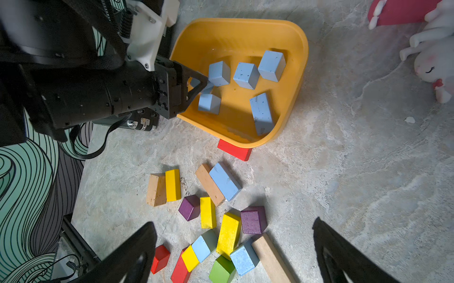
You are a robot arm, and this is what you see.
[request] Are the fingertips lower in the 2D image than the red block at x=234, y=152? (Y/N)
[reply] Y
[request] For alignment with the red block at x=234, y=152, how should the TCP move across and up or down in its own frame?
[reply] right 0.2 inches, down 2.1 inches
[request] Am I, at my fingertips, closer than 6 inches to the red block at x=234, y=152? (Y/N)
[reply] N
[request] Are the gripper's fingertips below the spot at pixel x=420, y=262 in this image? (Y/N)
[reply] N
